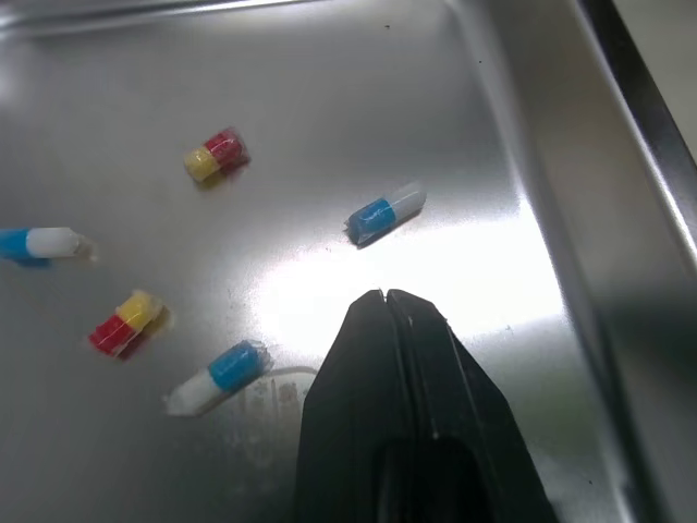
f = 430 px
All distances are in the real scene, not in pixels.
* **point-to-point distance pixel (528, 83)–pixel (252, 209):** 8.6 cm
* **point-to-point distance pixel (485, 203)–pixel (232, 28):** 9.9 cm
* **point-to-point distance pixel (420, 259)–pixel (175, 207):** 6.8 cm
* **pixel (175, 207) depth:** 11.8 cm
* **more distant: pixel (232, 28) or pixel (252, 209):** Pixel (232, 28)
* **lens-to-pixel (485, 203) distance:** 11.8 cm
* **sensor-to-pixel (420, 259) distance:** 11.2 cm
